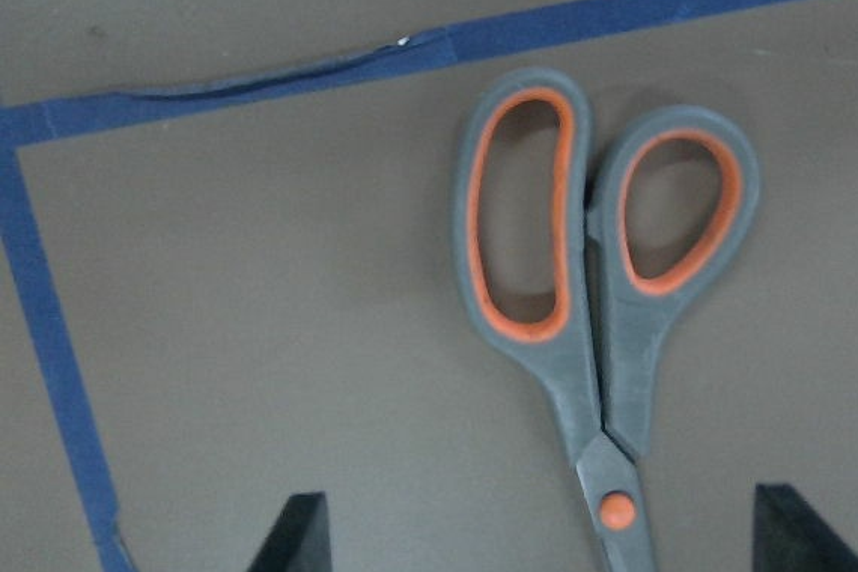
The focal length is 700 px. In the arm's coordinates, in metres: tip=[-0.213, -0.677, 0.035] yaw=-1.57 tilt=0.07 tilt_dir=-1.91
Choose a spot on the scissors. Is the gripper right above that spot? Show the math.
Scissors: pixel (604, 432)
Going straight down, the gripper lands at: (519, 440)
Gap right in the image ~ 0.024 m
Gap up in the image ~ 0.002 m
Image right, in the arm's axes = (cos(yaw), sin(yaw)) = (cos(-1.57), sin(-1.57)) = (0.001, -1.000)
Image up, in the arm's axes = (-sin(yaw), cos(yaw)) = (1.000, 0.001)
Move = gap right * image right + gap up * image up = 0.024 * (0.001, -1.000) + 0.002 * (1.000, 0.001) = (0.002, -0.024) m
Goal = tip + move = (-0.213, -0.677) + (0.002, -0.024) = (-0.211, -0.701) m
Distance to move = sqrt(0.002**2 + (-0.024)**2) = 0.024 m
Lined up (within 0.02 m)? 0.024 >= 0.02, so no
